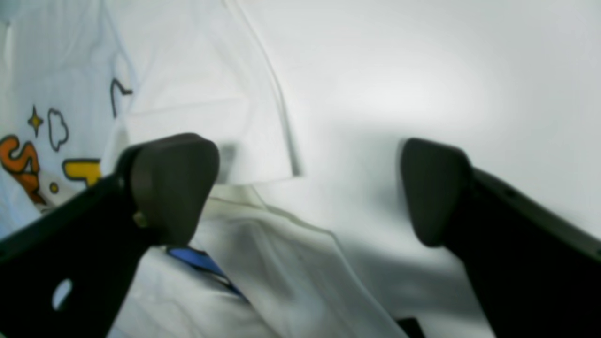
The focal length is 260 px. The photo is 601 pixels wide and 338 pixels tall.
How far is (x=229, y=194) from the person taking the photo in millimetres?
171

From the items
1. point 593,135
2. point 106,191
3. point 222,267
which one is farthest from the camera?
point 222,267

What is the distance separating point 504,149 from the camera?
129 mm

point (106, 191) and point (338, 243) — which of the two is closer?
point (106, 191)

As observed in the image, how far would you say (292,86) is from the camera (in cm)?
16.0

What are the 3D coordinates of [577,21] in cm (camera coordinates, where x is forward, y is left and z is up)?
(11.3, -12.4, 6.7)

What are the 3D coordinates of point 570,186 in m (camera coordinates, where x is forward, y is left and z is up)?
(0.122, -0.129, -0.008)

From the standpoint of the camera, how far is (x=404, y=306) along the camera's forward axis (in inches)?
6.00

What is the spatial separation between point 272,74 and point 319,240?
104 millimetres

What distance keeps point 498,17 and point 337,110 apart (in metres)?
0.088

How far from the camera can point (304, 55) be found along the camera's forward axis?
0.509 ft

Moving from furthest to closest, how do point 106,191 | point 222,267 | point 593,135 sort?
point 222,267 → point 593,135 → point 106,191

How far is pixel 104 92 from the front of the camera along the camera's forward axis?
8.12 inches

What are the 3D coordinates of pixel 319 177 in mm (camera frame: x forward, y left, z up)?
(158, -11, -5)

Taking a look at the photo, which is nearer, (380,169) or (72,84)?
(380,169)

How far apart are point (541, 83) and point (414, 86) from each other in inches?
2.21

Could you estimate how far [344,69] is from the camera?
0.487ft

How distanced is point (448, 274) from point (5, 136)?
42.1 centimetres

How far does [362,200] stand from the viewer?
0.150 metres

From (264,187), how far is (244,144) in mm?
30

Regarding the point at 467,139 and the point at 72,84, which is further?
the point at 72,84

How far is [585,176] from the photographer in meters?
0.119

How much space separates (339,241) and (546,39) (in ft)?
0.473
